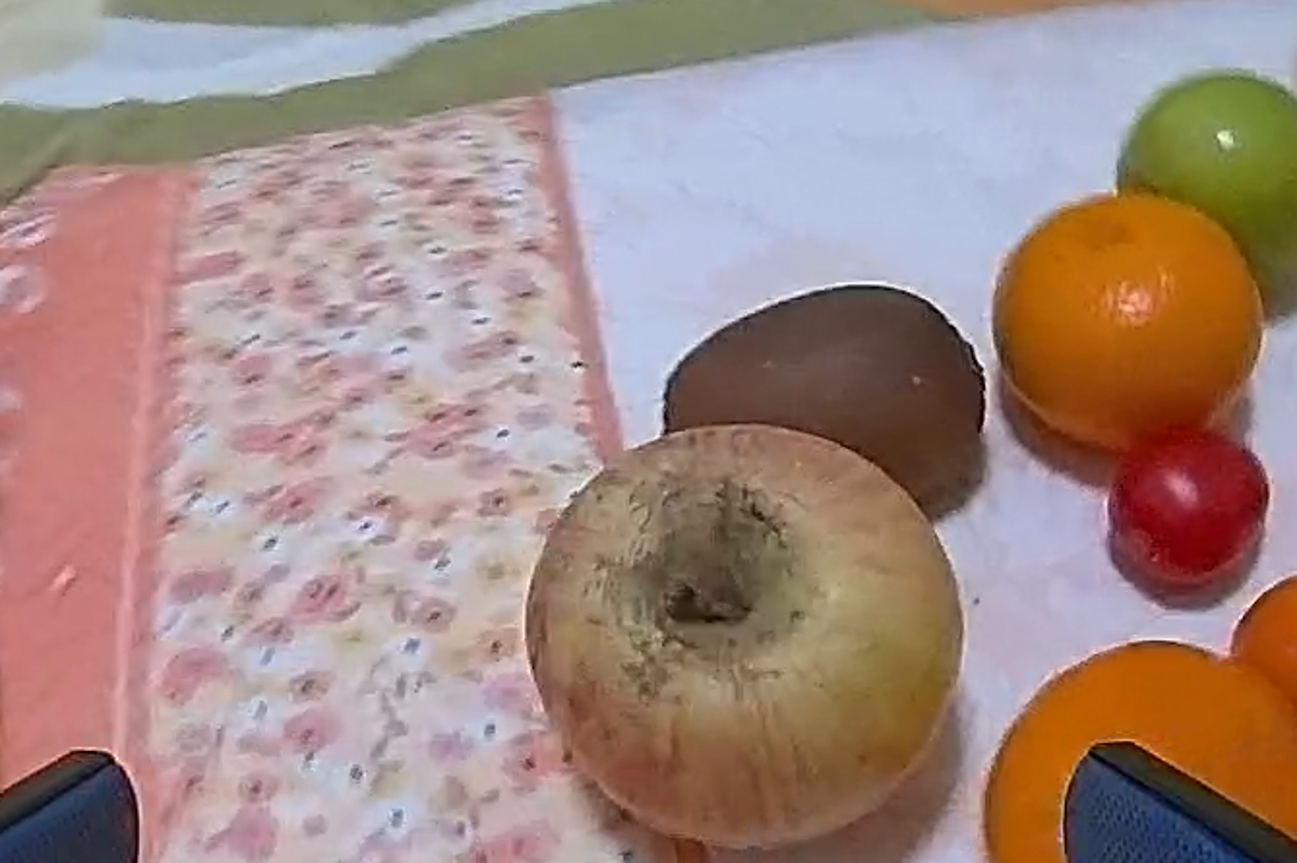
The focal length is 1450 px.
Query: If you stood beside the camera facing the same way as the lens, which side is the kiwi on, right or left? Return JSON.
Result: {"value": "right"}
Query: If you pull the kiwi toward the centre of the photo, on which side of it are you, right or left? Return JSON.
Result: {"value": "left"}
